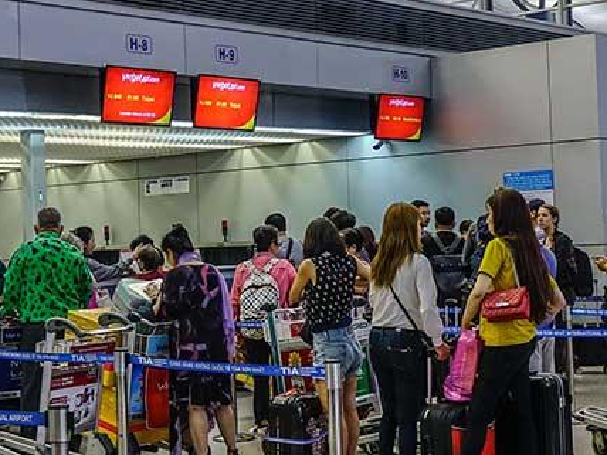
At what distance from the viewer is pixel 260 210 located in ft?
55.0

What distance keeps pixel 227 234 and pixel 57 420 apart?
43.1ft

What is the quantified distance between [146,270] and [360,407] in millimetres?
1721

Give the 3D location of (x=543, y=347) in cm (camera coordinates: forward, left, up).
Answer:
(909, -174, -88)

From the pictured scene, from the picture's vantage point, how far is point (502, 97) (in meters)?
14.8

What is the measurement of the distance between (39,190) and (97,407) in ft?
19.6

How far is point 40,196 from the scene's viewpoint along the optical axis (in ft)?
41.3

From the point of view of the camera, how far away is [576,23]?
29.1m

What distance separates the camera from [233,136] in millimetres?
15392

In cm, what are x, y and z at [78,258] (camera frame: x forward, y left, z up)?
(789, 147, -21)

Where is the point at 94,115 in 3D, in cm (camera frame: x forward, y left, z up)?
(1261, 219, 118)

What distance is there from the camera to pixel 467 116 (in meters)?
15.2

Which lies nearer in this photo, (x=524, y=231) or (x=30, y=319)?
(x=524, y=231)

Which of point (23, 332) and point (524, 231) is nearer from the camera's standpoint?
point (524, 231)

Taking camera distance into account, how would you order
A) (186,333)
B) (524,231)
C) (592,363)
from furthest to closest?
(592,363)
(186,333)
(524,231)

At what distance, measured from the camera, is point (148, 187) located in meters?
18.2

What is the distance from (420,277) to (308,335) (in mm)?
1330

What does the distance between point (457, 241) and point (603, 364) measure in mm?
2200

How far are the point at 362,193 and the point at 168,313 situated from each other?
882 cm

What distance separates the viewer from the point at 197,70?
510 inches

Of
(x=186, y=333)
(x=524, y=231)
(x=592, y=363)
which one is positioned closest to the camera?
(x=524, y=231)

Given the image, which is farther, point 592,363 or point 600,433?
point 592,363

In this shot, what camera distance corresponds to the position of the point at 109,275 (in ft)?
33.4
